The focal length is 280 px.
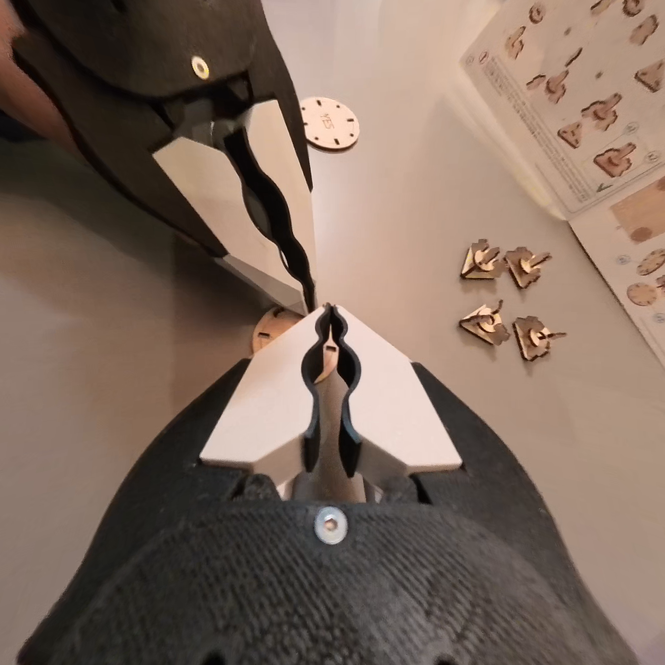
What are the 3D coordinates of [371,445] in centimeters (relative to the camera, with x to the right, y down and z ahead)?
(1.0, 2.8, 6.8)

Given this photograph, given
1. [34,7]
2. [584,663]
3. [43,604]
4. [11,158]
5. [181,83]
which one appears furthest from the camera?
[11,158]

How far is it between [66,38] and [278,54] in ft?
0.253

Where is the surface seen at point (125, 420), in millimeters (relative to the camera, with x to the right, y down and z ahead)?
(-104, 45, 140)

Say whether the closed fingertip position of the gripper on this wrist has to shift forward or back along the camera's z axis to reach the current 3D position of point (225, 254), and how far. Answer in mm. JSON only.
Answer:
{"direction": "back", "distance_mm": 34}

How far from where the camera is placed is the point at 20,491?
124 mm

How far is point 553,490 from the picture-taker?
0.577 feet

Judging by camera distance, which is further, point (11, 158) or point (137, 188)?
point (11, 158)

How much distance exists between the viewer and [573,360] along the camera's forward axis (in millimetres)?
209

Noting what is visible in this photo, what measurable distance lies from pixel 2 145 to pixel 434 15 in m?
0.411

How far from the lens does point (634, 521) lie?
18.0 centimetres

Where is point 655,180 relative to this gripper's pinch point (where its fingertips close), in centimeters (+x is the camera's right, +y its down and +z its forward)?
(24.0, -9.9, 5.5)

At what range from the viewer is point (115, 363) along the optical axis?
147 millimetres

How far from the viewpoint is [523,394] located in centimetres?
19.2

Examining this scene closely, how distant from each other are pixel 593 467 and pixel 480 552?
211 mm

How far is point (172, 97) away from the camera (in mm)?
94

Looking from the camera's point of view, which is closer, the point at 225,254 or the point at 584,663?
the point at 584,663

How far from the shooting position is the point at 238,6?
0.101 meters

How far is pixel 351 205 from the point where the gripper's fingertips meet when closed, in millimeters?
99

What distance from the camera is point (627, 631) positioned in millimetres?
160

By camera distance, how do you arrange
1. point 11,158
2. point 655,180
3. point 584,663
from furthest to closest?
point 655,180 > point 11,158 > point 584,663

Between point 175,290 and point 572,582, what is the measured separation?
7.44 inches

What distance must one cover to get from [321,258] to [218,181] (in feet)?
0.292

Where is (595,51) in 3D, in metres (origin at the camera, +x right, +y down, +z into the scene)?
(0.193, -0.206, 0.205)

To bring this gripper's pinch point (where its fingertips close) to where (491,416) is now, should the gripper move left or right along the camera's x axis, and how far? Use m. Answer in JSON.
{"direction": "right", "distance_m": 0.104}

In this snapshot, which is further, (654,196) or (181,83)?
(654,196)

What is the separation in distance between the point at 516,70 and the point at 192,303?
0.322 metres
